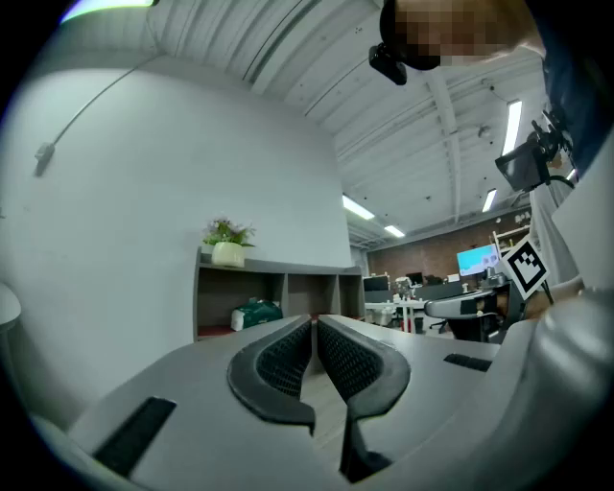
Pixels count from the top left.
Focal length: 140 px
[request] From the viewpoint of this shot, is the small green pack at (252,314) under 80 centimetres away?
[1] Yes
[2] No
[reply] [1] Yes
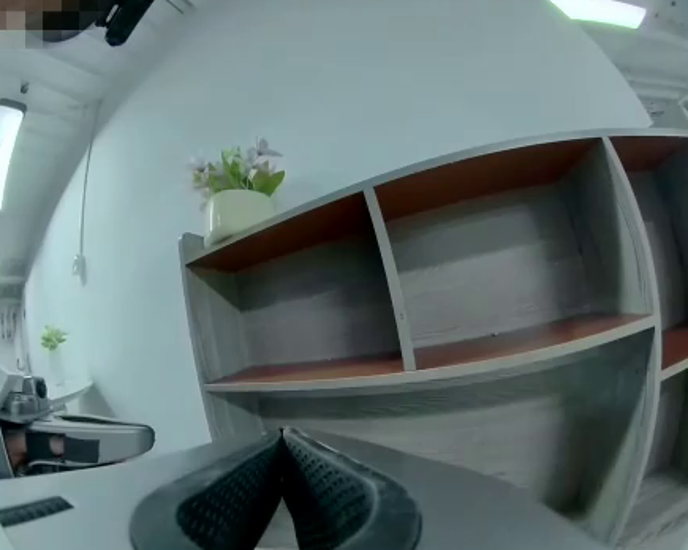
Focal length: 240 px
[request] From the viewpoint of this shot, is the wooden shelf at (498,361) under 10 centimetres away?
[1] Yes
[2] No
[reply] [2] No
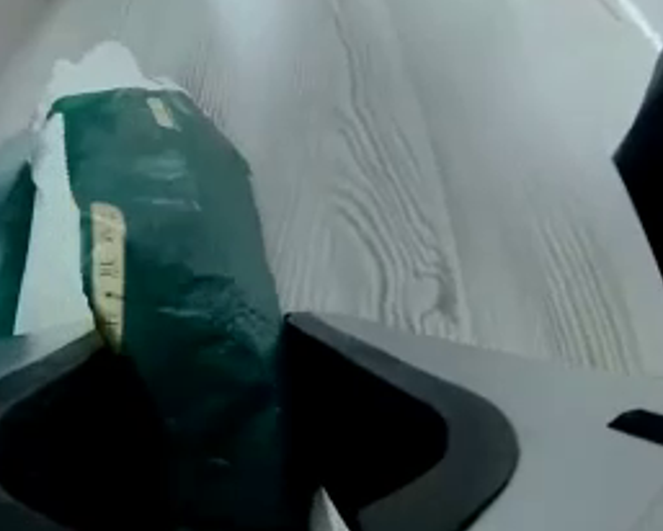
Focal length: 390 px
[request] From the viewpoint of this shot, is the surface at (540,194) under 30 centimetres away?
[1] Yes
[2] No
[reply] [1] Yes
